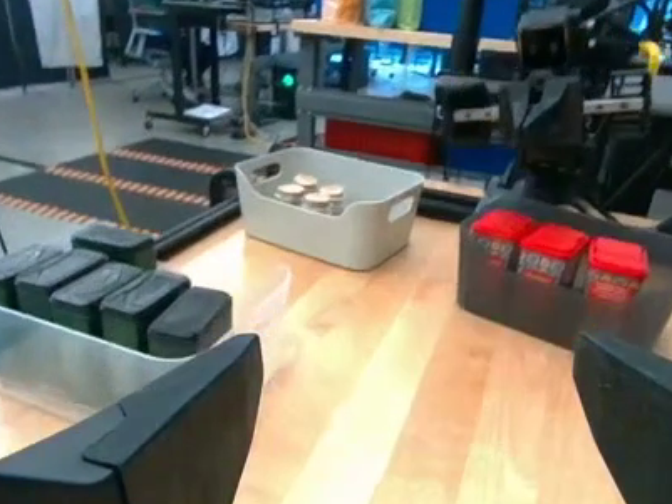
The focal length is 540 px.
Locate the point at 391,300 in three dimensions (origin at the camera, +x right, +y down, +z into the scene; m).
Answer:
(0.055, 0.048, 0.533)

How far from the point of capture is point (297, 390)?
0.402 metres

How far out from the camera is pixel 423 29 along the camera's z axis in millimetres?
2272

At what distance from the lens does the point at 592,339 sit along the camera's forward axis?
0.316ft

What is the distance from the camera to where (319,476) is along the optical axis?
12.94 inches

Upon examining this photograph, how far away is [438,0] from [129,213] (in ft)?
5.969

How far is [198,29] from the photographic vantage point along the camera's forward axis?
15.377 feet

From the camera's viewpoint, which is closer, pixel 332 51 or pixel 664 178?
pixel 664 178

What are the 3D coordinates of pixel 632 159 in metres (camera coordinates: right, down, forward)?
(0.520, -0.161, 0.929)

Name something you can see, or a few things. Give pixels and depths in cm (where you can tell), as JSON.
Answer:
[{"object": "clear bin", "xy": [24, 355]}, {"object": "white bin", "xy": [366, 228], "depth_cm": 56.2}, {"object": "dark bin", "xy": [661, 288], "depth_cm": 43.6}]

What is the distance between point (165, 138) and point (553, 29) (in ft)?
13.761

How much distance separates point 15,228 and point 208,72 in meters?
2.795

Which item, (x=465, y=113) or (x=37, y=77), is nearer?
(x=465, y=113)

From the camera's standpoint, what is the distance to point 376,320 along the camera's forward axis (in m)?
0.498

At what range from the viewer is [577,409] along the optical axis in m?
0.396

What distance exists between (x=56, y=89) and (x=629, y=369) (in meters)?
6.388

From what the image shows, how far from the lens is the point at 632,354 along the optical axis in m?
0.087
